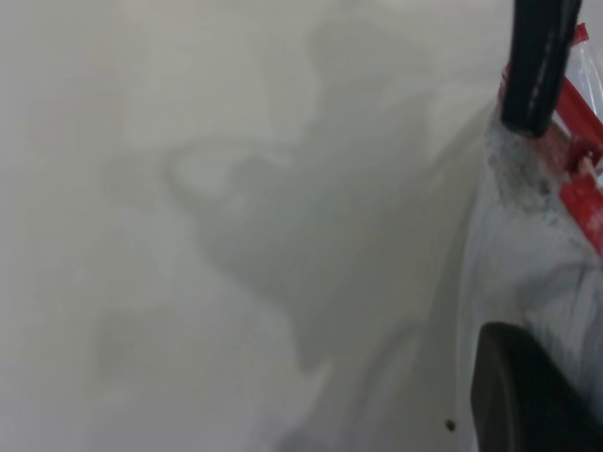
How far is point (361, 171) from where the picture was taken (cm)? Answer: It's about 31.3 cm away.
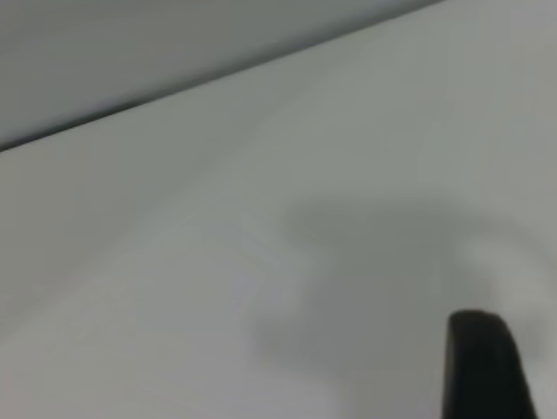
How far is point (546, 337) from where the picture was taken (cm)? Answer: It's about 51.5 cm away.
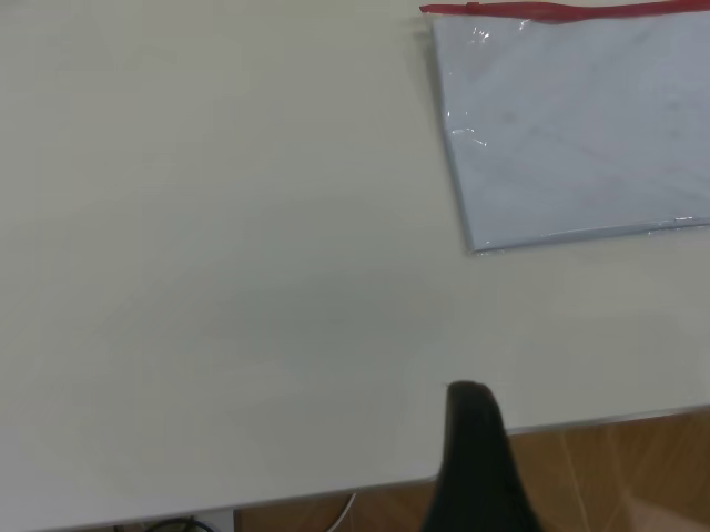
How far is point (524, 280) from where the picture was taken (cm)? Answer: It's about 50.6 cm away.
